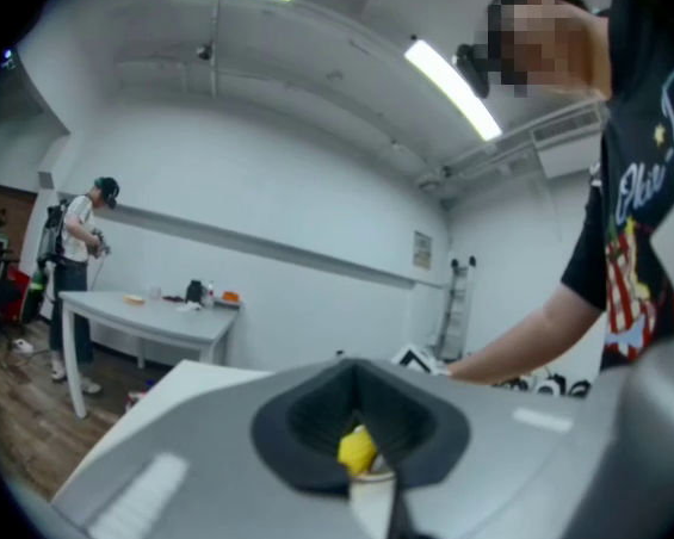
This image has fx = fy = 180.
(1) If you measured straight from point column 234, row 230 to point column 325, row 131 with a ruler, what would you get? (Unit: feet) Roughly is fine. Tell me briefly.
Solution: Estimated: 6 feet.
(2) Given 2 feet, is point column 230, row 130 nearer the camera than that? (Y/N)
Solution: N.
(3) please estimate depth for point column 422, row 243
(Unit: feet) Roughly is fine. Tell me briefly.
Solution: Close to 9 feet.
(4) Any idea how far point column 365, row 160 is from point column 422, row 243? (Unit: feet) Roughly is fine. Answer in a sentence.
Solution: They're about 5 feet apart.
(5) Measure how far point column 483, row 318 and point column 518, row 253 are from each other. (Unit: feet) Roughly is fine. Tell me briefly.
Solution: ~4 feet
